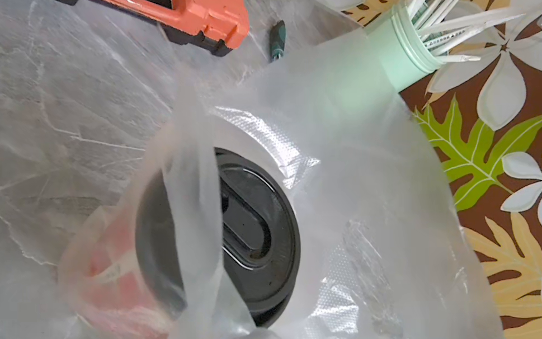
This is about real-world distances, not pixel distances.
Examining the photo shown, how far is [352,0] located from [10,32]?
0.62 metres

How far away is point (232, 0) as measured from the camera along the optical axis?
1.453 ft

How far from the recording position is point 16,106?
0.30m

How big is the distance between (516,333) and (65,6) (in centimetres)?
78.9

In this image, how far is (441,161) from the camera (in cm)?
77.4

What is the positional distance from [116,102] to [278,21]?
12.87 inches

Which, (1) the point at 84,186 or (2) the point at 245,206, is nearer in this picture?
(2) the point at 245,206

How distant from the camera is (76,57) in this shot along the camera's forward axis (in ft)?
1.15

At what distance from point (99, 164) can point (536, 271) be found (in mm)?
685

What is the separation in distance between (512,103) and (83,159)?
0.70 m

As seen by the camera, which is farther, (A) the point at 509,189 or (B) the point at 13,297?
(A) the point at 509,189

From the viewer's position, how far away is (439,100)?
79.0 centimetres

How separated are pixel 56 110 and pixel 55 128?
1.7cm

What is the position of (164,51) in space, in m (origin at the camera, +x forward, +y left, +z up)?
(0.425, 0.120, 0.122)

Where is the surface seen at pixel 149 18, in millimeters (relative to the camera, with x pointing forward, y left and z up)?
(427, 138, 156)

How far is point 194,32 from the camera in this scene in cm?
41.9

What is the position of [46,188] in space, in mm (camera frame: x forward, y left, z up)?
(290, 180, -15)

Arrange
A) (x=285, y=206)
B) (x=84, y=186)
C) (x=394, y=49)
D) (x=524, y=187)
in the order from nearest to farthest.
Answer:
(x=285, y=206)
(x=84, y=186)
(x=394, y=49)
(x=524, y=187)

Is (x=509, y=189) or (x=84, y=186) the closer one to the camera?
(x=84, y=186)

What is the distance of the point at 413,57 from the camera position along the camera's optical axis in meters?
0.53

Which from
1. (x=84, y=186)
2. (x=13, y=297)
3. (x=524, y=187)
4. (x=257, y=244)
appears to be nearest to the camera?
(x=257, y=244)

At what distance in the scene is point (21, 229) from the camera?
268mm

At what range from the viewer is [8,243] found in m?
0.26
